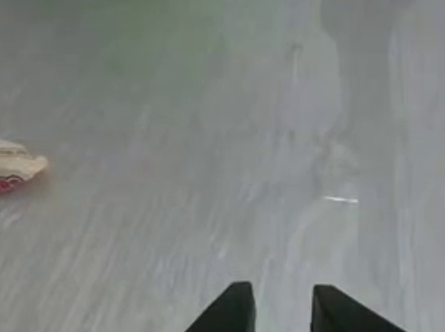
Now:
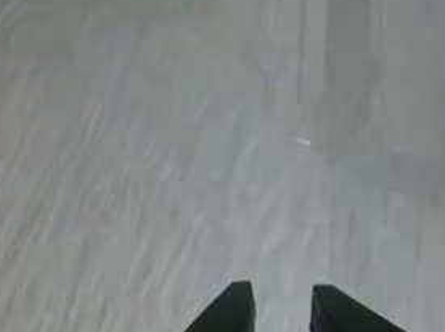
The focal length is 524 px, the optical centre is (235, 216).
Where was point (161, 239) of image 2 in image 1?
hidden
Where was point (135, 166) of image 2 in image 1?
[194, 245]
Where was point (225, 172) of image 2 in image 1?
[279, 251]
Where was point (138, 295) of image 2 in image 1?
out of view
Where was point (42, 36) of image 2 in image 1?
[103, 124]
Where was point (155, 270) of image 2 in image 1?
out of view
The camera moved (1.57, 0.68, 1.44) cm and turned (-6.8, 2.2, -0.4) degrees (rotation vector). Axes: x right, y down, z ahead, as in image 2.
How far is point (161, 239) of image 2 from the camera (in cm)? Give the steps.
In image 1: hidden, so can't triangulate
Depth by eye ≈ 21.6 cm
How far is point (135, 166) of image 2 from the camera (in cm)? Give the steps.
In image 1: (194, 245)
Lens distortion: small
With the camera's turn undone = (194, 245) rotated by (6.8, -2.2, 0.4) degrees = (174, 182)
Shift in x = 174 − 135 = 39 px
Pixels from centre = 174 − 235 = -61 px
Depth = (focal length × move right − pixels from centre × move ahead) ÷ shift = (524 × 1.57 − (-61) × 1.44) ÷ 39 = (822.68 − (-87.84)) ÷ 39 = 910.52 ÷ 39 = 23.3 cm
